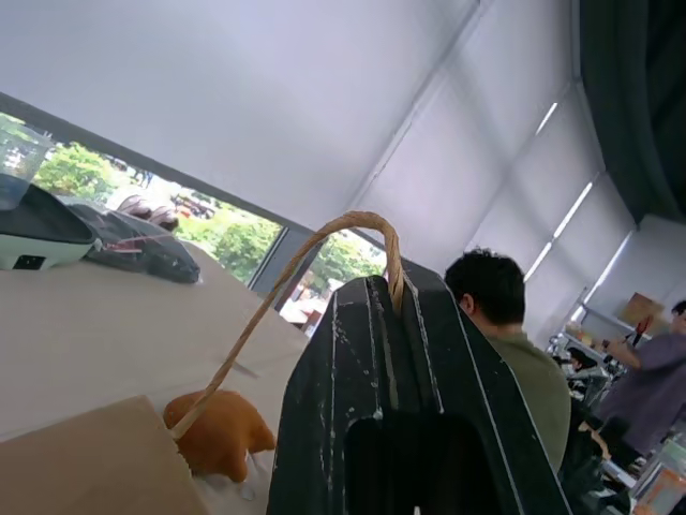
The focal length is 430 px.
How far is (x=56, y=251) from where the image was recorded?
1.617 ft

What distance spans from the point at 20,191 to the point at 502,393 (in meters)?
0.633

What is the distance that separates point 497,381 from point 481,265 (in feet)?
3.464

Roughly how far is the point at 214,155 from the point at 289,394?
1166mm

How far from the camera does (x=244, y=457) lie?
0.351 meters

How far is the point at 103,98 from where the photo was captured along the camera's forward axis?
843 millimetres

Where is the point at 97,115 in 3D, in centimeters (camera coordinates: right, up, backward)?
(-50.0, 28.7, -84.6)

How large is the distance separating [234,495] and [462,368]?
0.354 meters

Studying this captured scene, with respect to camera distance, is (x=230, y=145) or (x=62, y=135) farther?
(x=230, y=145)

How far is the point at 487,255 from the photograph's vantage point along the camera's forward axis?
3.581 ft

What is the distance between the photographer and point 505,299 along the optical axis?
3.378 ft

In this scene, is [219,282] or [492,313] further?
[492,313]

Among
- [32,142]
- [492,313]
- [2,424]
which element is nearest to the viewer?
[2,424]

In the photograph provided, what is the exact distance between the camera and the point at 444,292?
0.077 metres

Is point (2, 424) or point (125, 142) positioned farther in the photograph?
point (125, 142)

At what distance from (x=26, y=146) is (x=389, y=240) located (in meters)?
0.577

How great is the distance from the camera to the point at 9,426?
11.01 inches

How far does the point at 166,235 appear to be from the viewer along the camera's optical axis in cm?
69.7

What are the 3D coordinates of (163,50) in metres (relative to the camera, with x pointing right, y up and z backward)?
(-0.390, 0.445, -0.905)

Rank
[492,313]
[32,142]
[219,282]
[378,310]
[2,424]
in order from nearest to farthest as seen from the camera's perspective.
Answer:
1. [378,310]
2. [2,424]
3. [32,142]
4. [219,282]
5. [492,313]

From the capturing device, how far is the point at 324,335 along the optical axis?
0.232ft

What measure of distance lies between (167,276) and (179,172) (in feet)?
1.627

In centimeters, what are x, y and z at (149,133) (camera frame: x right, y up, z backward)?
(-44.5, 28.3, -96.0)
